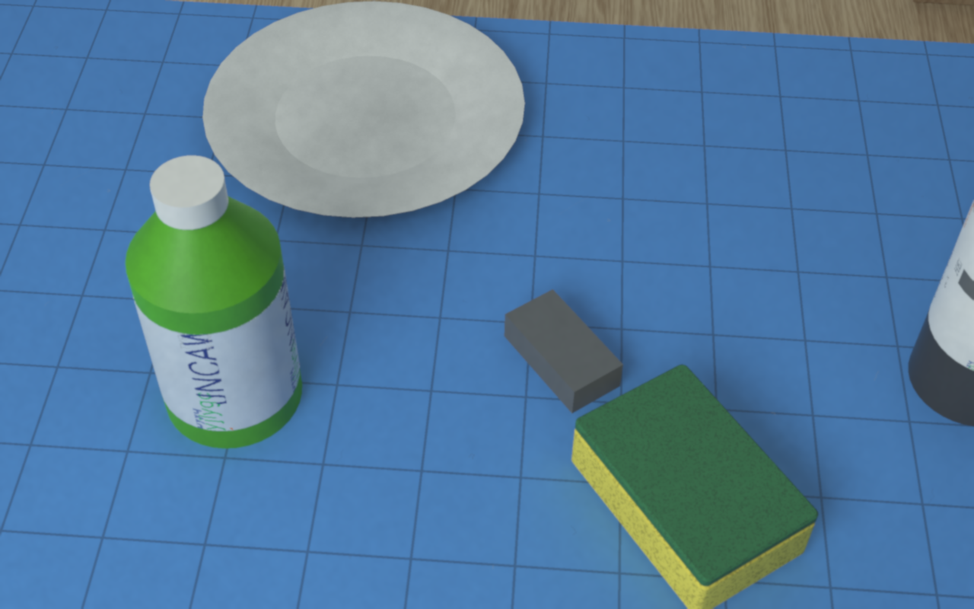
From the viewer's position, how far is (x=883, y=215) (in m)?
0.747

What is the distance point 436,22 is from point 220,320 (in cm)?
32.5

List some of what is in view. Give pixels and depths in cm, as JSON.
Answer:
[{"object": "plate", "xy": [363, 109], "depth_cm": 79.2}, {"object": "sponge", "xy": [692, 488], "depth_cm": 59.3}]

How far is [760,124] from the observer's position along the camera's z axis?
0.793 m

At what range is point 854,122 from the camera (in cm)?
79.5

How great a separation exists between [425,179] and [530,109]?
0.304 ft

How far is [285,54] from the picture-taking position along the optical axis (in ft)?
2.668

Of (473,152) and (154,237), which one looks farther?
(473,152)

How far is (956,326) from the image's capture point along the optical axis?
62.0cm

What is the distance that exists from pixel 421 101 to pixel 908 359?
313 mm

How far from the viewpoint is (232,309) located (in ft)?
1.870

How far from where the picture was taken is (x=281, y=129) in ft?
2.560

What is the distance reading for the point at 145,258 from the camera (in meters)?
0.569

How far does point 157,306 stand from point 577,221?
26.0cm

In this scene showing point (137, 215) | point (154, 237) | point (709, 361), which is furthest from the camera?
point (137, 215)

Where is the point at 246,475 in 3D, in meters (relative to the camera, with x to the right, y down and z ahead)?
(-0.113, 0.080, 0.634)

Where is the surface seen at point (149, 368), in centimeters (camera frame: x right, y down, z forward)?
(-16.8, 3.2, 67.4)

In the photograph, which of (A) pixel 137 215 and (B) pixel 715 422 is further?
(A) pixel 137 215
